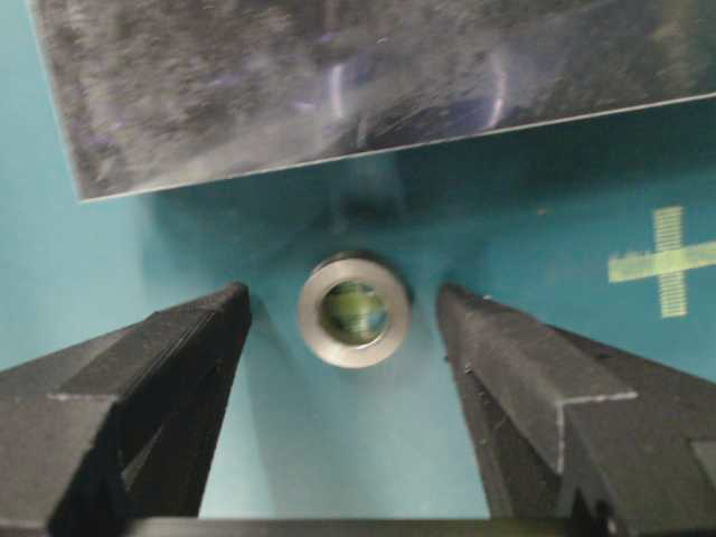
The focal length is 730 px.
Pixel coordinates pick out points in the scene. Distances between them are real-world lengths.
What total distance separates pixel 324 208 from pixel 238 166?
0.103ft

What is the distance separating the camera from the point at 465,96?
13.2cm

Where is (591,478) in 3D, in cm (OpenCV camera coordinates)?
(2.7, 2.2, 8.2)

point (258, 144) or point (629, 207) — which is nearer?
point (258, 144)

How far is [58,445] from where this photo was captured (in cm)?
8.1

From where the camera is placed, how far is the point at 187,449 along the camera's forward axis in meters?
0.124

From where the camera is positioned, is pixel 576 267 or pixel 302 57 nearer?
pixel 302 57

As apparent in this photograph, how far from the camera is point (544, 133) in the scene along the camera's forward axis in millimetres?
157

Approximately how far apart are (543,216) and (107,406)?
107mm

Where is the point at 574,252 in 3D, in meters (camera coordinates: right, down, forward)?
(0.050, -0.006, 0.163)

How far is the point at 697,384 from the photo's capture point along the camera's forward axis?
9.2 cm

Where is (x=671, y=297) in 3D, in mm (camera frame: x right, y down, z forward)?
(72, 4, 164)

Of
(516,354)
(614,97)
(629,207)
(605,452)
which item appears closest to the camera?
(605,452)

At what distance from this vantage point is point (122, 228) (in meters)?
0.169

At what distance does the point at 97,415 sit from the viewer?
8.7cm

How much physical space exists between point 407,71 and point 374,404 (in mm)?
82

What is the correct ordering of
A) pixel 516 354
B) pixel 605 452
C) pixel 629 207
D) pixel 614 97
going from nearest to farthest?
pixel 605 452
pixel 516 354
pixel 614 97
pixel 629 207

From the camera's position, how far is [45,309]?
176 millimetres

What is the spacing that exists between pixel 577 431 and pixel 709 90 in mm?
77

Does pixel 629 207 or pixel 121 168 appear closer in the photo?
pixel 121 168

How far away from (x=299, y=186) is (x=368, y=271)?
0.025m

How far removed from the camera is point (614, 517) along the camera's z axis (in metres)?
0.078

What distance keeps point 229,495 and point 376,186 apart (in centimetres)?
8.7
